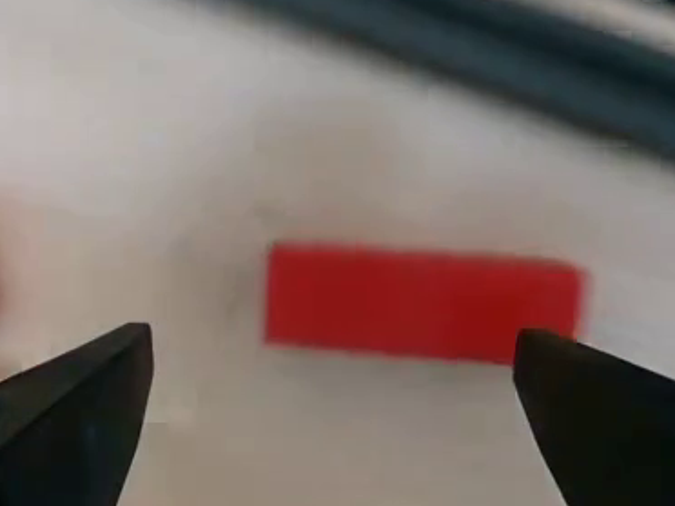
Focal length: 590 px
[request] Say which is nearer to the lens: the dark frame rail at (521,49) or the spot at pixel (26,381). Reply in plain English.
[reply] I'd say the spot at pixel (26,381).
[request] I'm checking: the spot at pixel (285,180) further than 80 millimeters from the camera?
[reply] yes
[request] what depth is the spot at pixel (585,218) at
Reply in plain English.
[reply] The camera is 157 millimeters from the spot at pixel (585,218).
